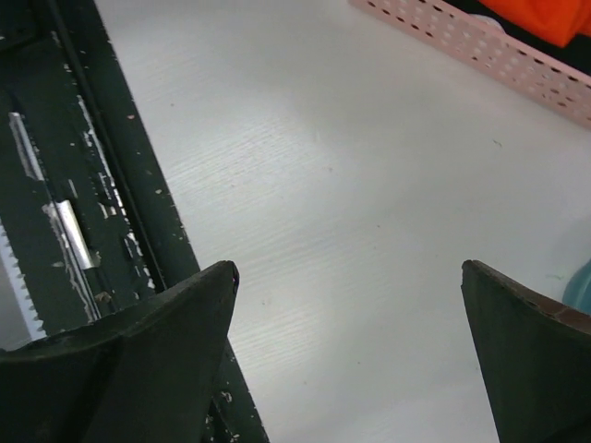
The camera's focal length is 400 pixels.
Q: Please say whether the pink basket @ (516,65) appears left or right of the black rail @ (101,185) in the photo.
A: Right.
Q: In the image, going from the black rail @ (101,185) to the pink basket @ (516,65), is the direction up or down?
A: Up.
